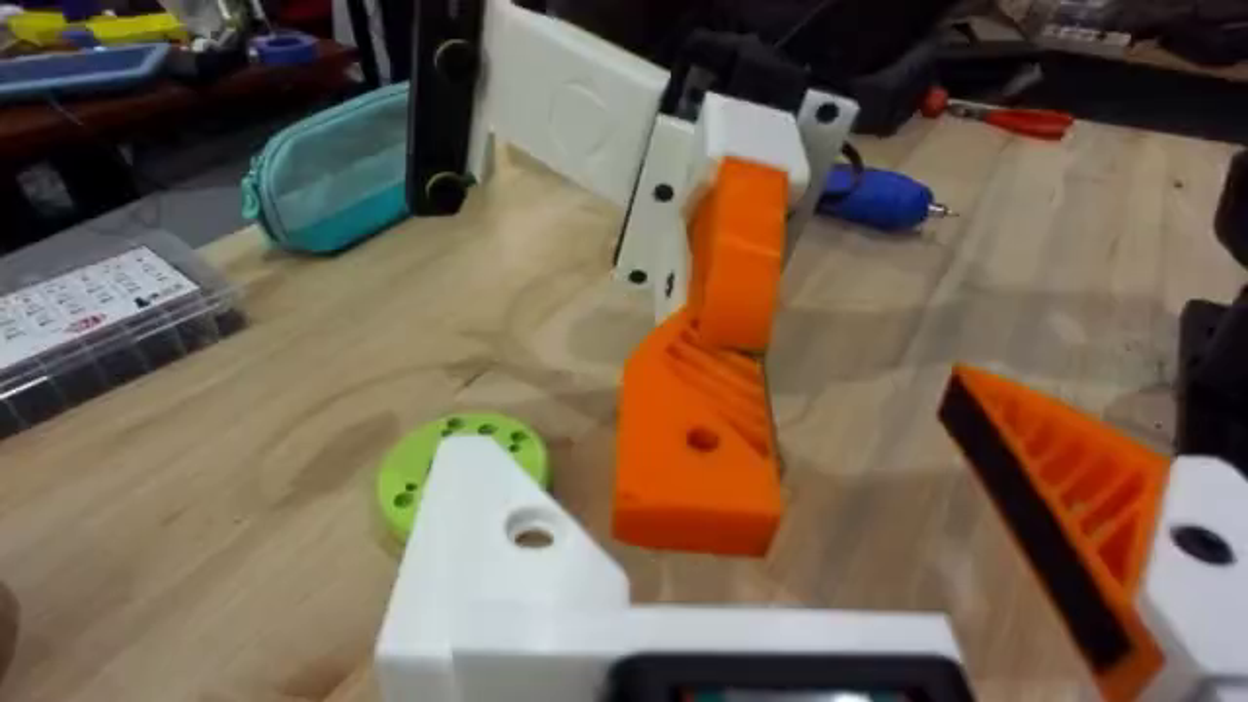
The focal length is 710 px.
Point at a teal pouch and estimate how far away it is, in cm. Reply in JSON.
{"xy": [322, 182], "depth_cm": 58.1}
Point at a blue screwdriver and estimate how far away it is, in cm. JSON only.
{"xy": [890, 203], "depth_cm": 58.9}
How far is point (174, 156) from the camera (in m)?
1.59
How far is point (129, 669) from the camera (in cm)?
30.7
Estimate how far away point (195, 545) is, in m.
0.36
